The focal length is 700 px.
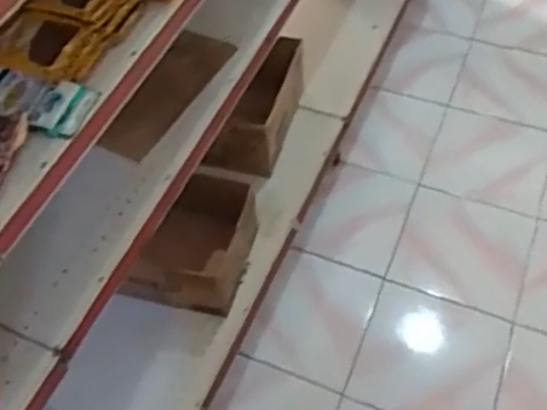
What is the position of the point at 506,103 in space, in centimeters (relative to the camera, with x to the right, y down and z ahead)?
(65.1, -28.7, 197.2)

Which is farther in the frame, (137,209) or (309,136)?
(309,136)

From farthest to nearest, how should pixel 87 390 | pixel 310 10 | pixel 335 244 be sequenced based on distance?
1. pixel 310 10
2. pixel 335 244
3. pixel 87 390

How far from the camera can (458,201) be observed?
71.95 inches

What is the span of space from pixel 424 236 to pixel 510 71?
60.1cm

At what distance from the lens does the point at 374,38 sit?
6.223 ft

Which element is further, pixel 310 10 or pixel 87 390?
pixel 310 10

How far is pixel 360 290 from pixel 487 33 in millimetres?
986

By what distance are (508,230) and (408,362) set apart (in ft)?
1.439

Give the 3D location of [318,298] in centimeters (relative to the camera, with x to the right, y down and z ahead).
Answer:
(10.5, 21.5, 167.6)

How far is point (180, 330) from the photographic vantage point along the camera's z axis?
1396 mm

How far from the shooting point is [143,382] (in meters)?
1.349

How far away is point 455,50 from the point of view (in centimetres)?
203.4

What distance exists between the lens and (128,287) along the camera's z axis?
1.355 m

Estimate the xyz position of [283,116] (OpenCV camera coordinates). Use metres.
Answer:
(0.023, -0.208, 1.629)

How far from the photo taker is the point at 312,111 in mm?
1816

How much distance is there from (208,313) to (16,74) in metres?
0.682

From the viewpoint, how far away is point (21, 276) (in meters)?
1.025

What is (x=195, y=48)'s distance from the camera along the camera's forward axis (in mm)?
1337

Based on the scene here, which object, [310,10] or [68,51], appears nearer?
[68,51]

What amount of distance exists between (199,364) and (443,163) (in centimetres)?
87.6

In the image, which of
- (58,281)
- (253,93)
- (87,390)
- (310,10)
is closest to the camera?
(58,281)

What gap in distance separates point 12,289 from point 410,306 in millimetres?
958
